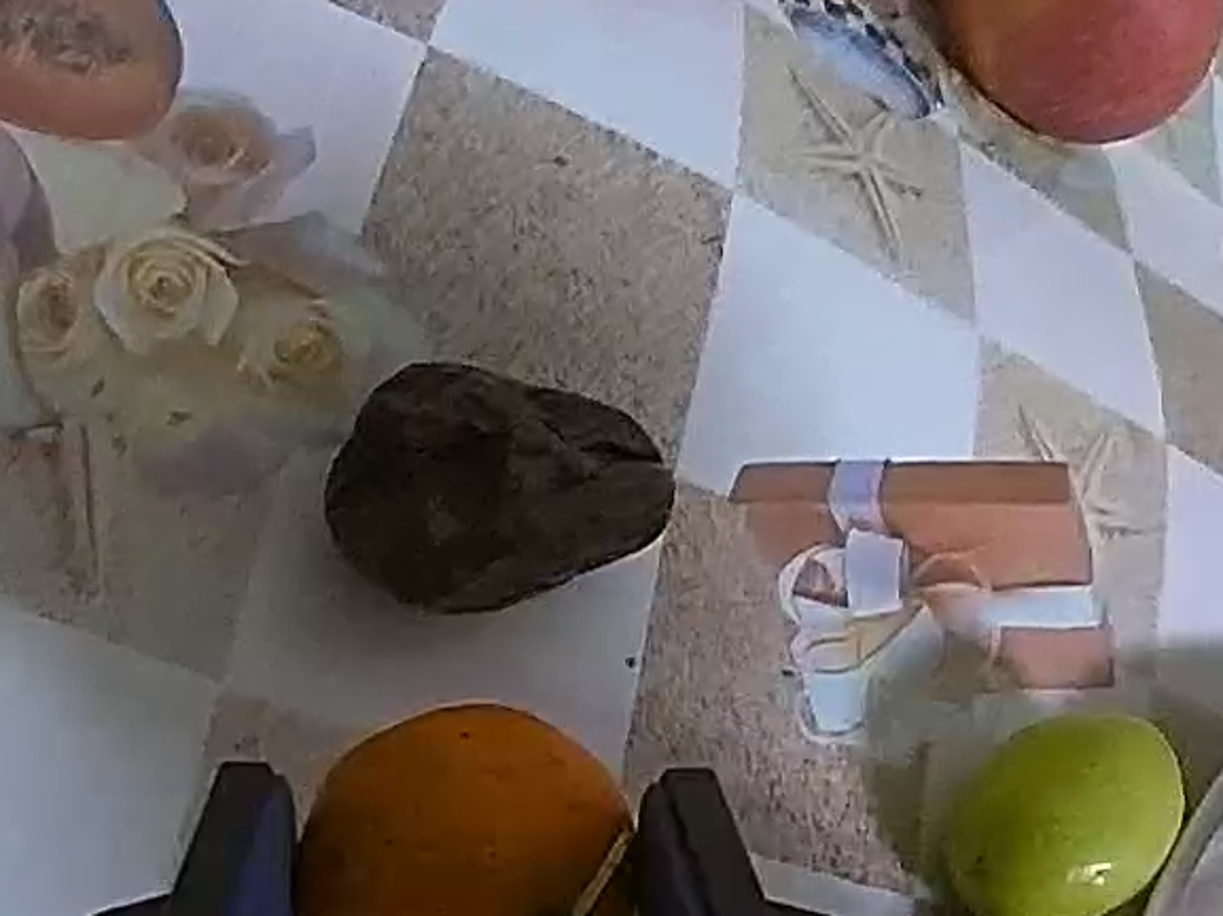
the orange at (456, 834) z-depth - 11.1 cm
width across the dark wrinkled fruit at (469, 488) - 3.3 cm
